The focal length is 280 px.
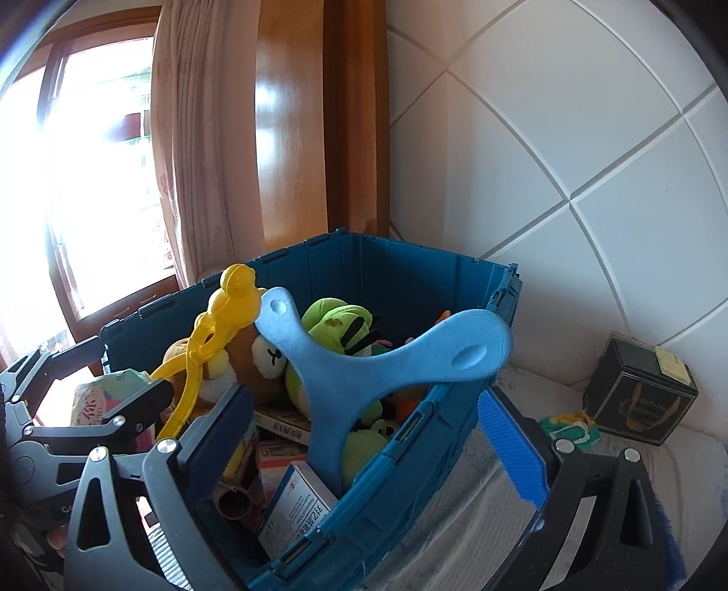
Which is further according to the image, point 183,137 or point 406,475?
point 183,137

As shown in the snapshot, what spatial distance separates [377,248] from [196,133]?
1133 mm

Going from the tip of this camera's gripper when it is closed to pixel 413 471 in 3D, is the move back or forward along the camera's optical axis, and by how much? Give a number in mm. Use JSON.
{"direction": "forward", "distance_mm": 30}

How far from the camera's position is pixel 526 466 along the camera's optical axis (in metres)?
0.067

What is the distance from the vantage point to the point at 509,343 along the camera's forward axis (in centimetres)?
18.3

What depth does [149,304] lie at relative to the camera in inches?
12.94

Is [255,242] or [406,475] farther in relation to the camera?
[255,242]

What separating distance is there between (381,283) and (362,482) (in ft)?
1.760

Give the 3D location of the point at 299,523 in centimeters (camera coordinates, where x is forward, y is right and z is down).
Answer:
(18.5, -5.6, 18.9)

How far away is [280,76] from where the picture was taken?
0.562 meters

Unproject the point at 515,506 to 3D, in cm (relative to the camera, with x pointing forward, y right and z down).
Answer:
(33.8, 26.2, 34.3)

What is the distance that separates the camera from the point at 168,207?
3.138ft

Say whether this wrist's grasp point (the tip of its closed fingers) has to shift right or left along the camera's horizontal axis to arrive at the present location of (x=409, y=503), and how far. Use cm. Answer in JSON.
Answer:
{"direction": "right", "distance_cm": 2.8}

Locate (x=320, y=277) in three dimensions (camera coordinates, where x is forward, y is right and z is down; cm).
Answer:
(60.4, -9.4, -6.5)

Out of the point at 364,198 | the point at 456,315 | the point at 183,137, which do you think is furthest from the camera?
the point at 183,137

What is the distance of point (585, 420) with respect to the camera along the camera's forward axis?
0.425 m

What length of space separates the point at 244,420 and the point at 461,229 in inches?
25.94

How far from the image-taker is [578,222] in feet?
1.479

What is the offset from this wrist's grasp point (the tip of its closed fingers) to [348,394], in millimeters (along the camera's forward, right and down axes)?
(105, -14, 39)

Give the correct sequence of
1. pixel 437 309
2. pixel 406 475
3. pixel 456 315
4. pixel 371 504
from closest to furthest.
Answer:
pixel 371 504
pixel 406 475
pixel 456 315
pixel 437 309

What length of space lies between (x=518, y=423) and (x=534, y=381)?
66.7cm

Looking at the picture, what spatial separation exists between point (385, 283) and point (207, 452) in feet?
1.936

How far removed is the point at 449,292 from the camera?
55.1 cm

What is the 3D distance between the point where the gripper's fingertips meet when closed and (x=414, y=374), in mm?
97

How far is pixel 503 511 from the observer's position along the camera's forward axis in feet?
1.096

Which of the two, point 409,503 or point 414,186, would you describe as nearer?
point 409,503

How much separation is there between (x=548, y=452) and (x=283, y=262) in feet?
1.693
